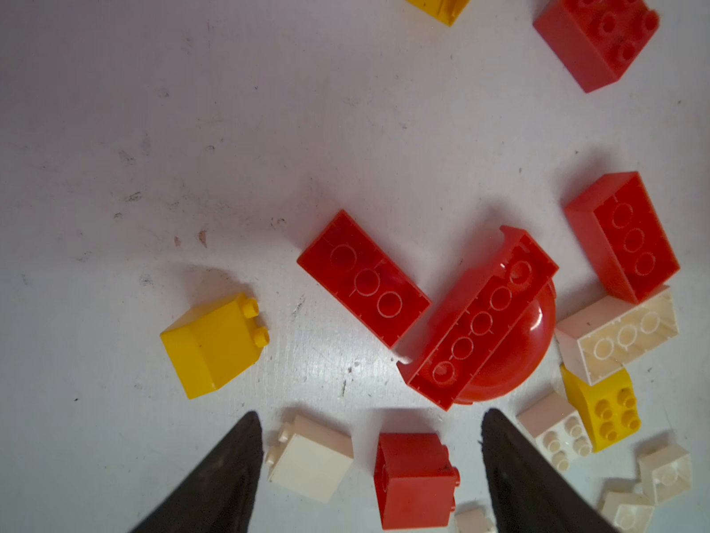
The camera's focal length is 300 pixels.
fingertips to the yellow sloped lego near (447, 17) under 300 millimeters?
yes
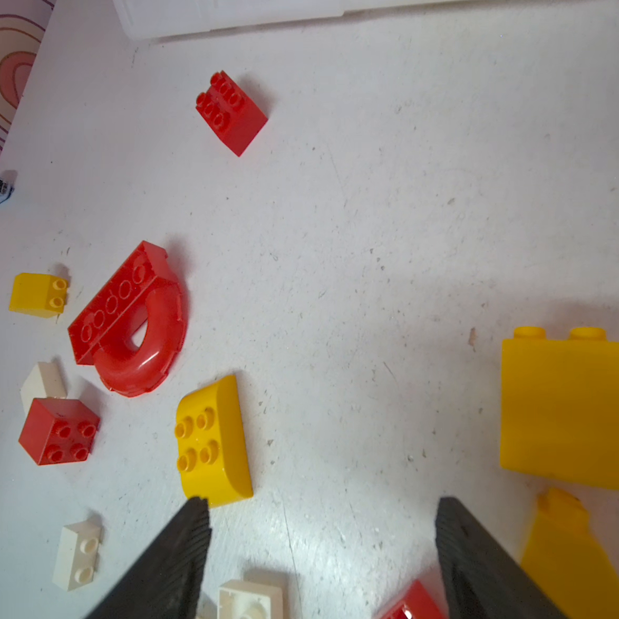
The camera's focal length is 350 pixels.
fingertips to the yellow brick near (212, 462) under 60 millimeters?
no
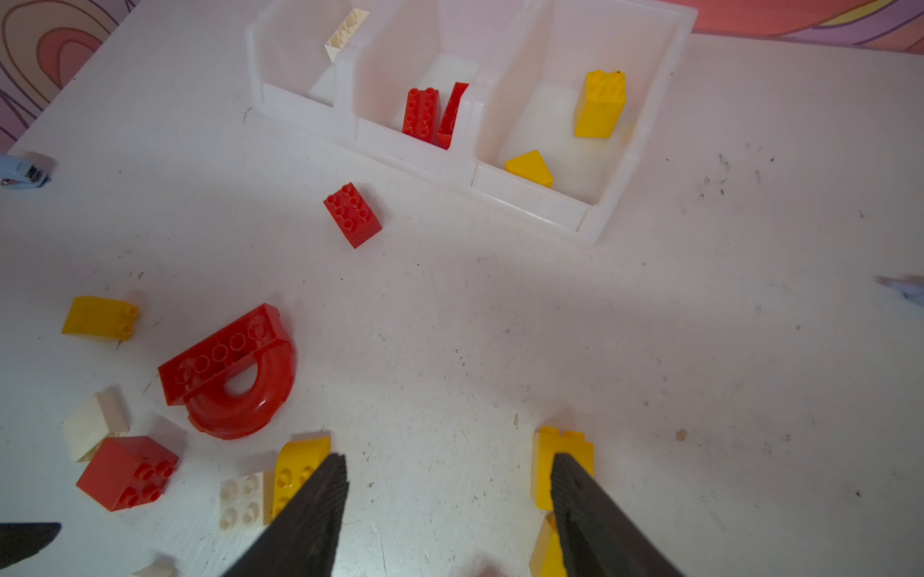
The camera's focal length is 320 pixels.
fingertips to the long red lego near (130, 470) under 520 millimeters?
yes
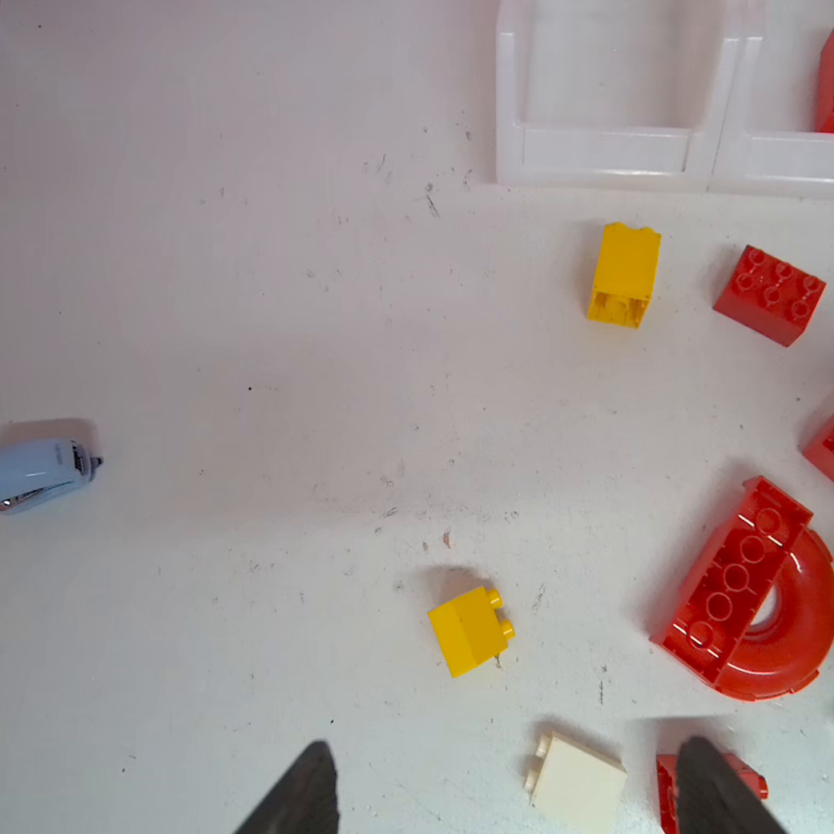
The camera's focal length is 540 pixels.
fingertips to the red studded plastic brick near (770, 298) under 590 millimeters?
yes
